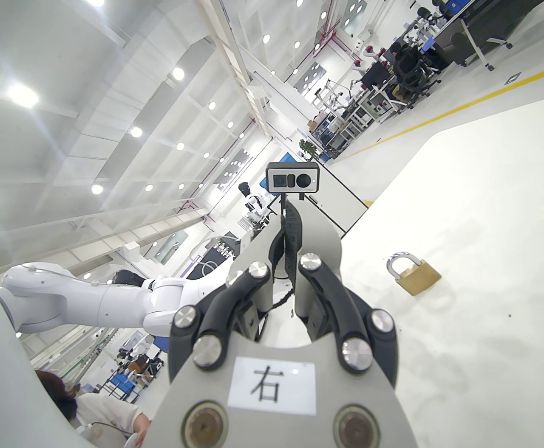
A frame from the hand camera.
Looking at the brass padlock at x=414, y=276 and the point at x=121, y=237, the camera sits closer to the brass padlock at x=414, y=276.
The distance from the point at x=121, y=237 to the brass padlock at x=414, y=276 is five hundred ninety-eight centimetres.
The estimated depth of the point at x=203, y=331 from the camera is seven centimetres.
The image puts the point at x=115, y=98 at a depth of two hundred sixty-eight centimetres.
Looking at the point at x=315, y=90 and the point at x=97, y=126, the one further back is the point at x=315, y=90.
From the look of it, the point at x=57, y=312 is thirty-eight centimetres from the camera.
The scene depth at the point at x=455, y=239 is twenty-six centimetres.
The actual distance between the point at x=115, y=98 and the point at x=57, y=312 is close to three hundred thirty-seven centimetres.
